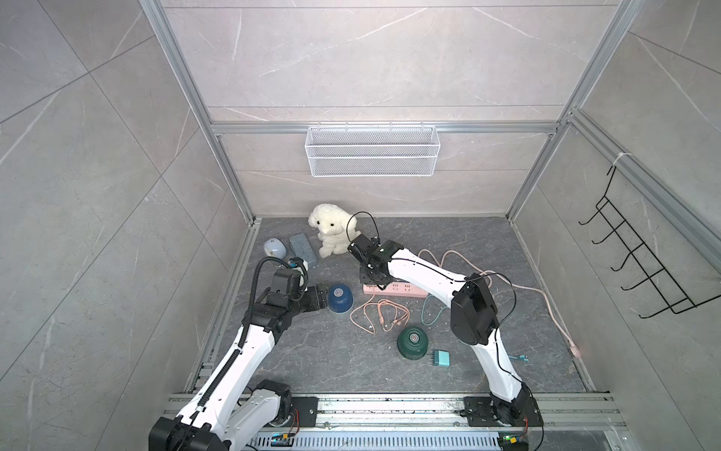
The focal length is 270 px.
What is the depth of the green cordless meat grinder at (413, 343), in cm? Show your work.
Actual span ≈ 9.1 cm
Opposite edges: (413, 326), (413, 360)
Span in pixels = 360 - 326 = 34 px
Distance from the camera = focal length × actual span / span in pixels = 270 × 9.1 / 34 = 72.3 cm
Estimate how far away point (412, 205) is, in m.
1.217
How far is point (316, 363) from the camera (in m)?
0.838
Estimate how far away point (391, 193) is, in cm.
117.7
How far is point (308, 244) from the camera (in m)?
1.101
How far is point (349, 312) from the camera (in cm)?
88.4
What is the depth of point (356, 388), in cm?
79.4
